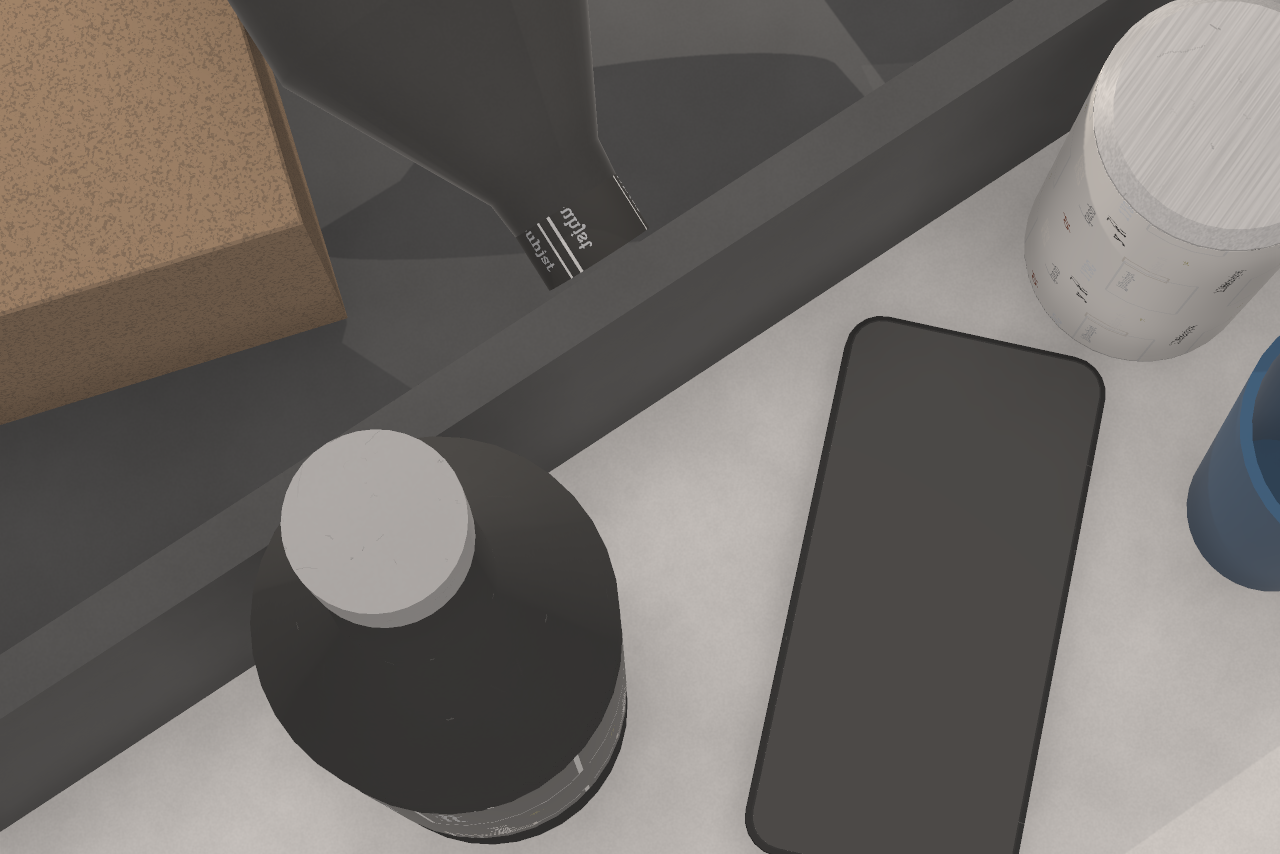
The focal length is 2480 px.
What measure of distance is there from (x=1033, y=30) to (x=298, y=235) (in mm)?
190

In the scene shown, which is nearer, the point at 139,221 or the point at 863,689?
the point at 139,221

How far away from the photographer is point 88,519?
2.292 ft

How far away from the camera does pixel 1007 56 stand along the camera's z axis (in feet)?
1.98

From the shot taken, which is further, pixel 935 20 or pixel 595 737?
pixel 935 20

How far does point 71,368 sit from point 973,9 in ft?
0.92

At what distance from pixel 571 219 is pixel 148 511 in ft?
0.55

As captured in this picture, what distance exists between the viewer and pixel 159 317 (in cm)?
65.5

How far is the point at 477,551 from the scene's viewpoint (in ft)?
1.39

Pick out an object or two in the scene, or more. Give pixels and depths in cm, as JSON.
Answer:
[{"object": "phone", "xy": [927, 597], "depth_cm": 68.8}]

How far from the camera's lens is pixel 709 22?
0.73 metres

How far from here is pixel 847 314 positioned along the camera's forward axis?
0.71 metres

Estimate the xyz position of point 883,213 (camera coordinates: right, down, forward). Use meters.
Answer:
(0.066, -0.058, 0.668)

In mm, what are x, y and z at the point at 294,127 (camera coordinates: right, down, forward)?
(-101, -87, 723)

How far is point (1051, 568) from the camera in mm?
690

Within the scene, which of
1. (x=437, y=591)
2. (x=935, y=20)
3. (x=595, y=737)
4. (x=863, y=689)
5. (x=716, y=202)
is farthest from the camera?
(x=935, y=20)

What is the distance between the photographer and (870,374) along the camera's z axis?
70.1 centimetres

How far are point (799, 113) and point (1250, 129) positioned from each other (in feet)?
0.53
